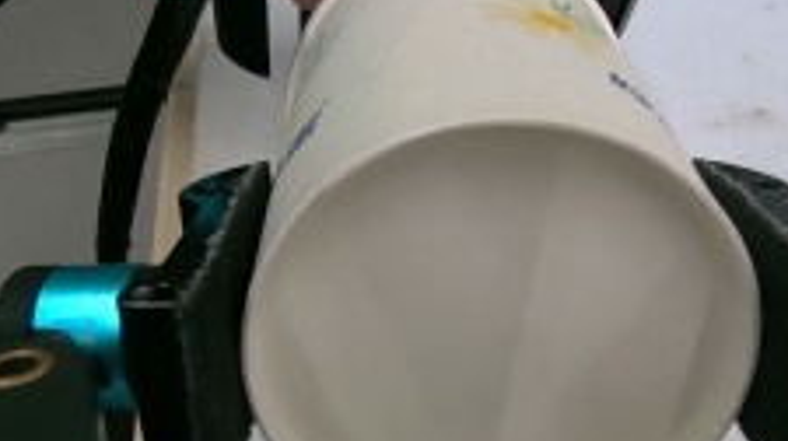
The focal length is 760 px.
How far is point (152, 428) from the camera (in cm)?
7.7
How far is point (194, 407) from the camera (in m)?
0.075
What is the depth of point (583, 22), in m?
0.102
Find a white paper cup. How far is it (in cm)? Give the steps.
Position in the image: (499, 309)
Edge pixels: (250, 390), (669, 135)
Apparent size = √((669 - 250)² + (390 - 135)²) = 490 px
True size ≈ 5.2 cm
Depth = focal length × true size / apparent size = 760 × 5.2 / 490 = 8.1 cm
